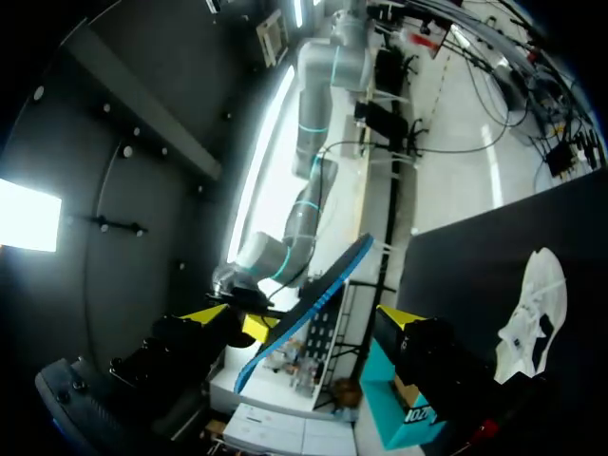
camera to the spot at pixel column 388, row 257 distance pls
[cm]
Approximately 312.3 centimeters.
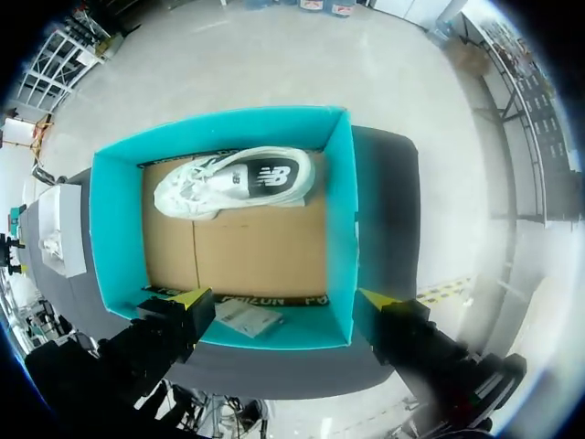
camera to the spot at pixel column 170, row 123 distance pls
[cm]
Approximately 18.7 centimeters.
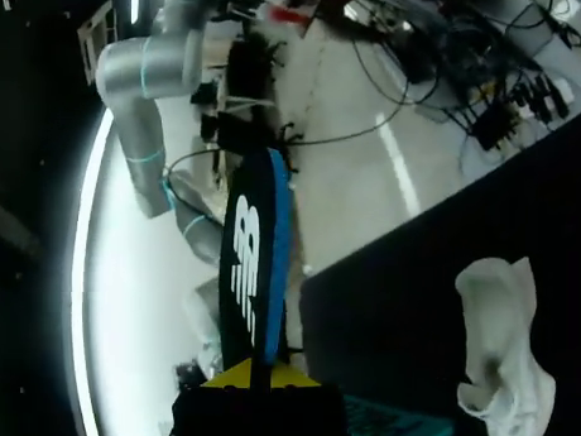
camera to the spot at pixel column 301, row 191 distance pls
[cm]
Approximately 283.7 centimeters.
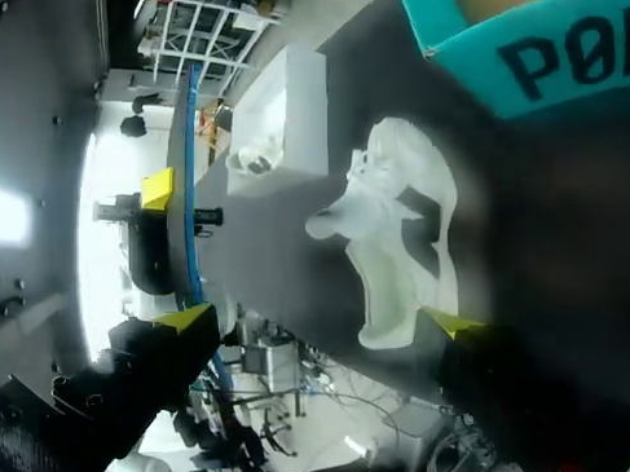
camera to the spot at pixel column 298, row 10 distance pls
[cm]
Approximately 230.1 centimeters.
